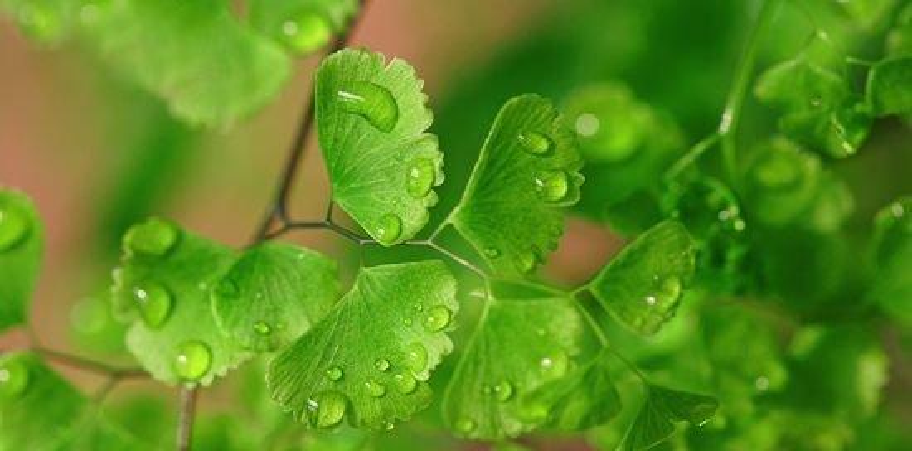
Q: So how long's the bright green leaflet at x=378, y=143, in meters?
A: Probably 0.015 meters.
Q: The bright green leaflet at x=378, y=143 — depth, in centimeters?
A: Roughly 14.7 centimeters.
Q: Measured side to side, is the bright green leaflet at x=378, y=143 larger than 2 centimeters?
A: no
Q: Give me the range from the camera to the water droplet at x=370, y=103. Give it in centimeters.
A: It's roughly 14.4 centimeters from the lens.
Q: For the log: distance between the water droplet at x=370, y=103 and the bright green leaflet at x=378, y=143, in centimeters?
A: Estimated: 0.4 centimeters.
